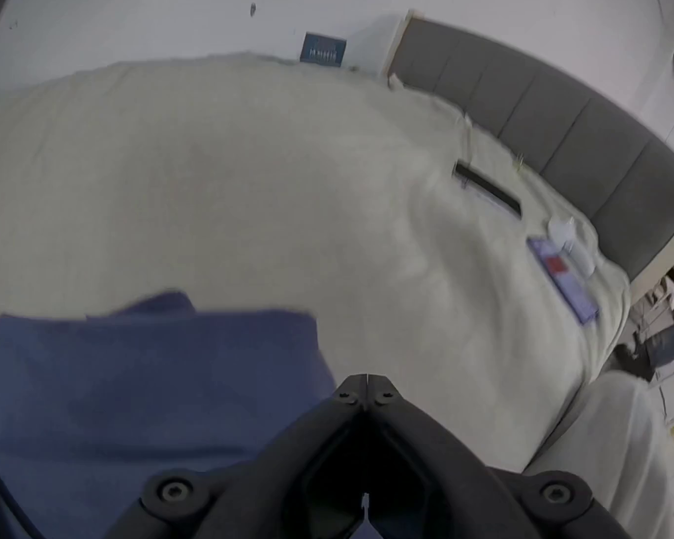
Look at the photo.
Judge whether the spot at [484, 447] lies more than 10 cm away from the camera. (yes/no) yes
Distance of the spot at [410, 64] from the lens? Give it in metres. 0.814 m
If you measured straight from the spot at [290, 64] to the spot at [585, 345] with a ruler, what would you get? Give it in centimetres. 102.2 cm
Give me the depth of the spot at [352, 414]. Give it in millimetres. 81 mm
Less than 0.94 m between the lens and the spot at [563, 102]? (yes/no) yes
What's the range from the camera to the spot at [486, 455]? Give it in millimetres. 167 mm
